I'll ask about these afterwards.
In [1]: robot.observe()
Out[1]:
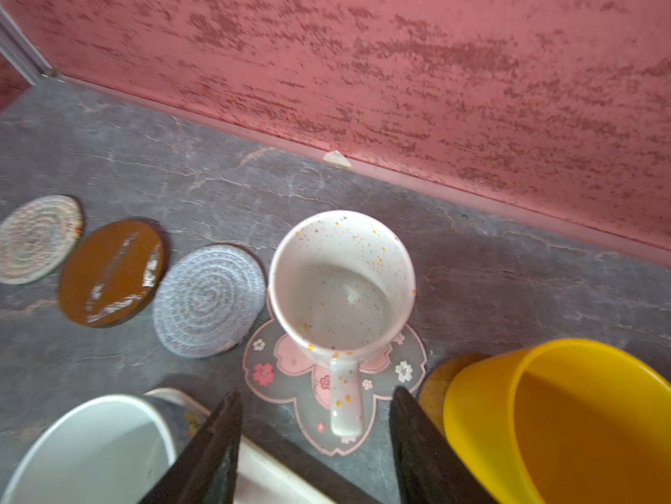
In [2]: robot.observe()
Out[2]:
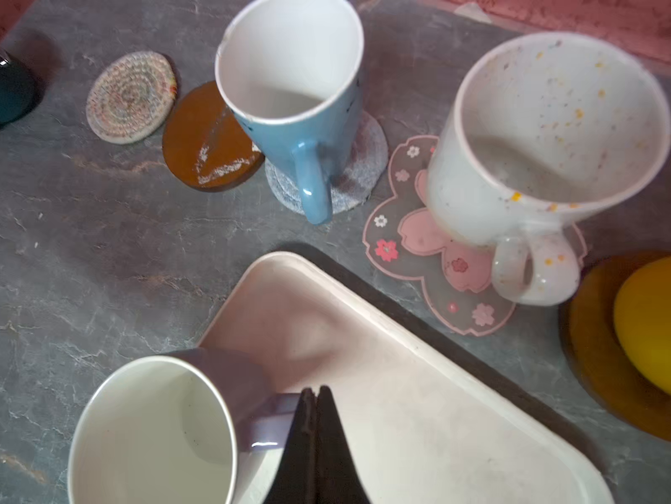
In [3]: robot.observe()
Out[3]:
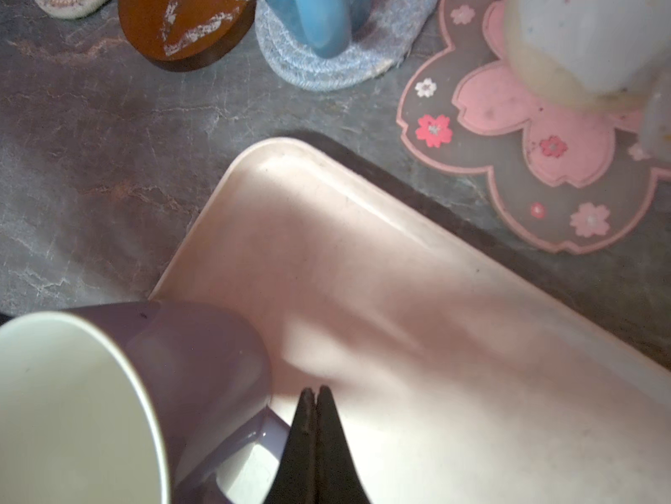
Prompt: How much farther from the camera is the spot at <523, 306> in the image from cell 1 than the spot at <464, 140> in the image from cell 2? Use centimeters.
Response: 12.9 centimeters

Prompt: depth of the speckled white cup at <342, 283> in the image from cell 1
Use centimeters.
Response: 27.4 centimeters

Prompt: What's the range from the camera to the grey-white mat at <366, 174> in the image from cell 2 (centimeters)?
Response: 24.1 centimeters

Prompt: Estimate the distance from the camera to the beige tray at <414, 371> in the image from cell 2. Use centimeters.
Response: 20.8 centimeters

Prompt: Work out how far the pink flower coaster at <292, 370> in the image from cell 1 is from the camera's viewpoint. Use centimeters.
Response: 24.1 centimeters

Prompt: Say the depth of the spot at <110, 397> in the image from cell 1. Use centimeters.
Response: 13.7 centimeters

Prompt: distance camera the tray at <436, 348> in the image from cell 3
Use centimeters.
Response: 14.3 centimeters

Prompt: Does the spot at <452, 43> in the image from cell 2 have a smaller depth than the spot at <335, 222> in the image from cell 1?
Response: no

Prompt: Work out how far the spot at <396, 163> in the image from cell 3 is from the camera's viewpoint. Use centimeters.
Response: 15.7 centimeters

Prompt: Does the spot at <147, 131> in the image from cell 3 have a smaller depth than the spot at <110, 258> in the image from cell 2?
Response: yes

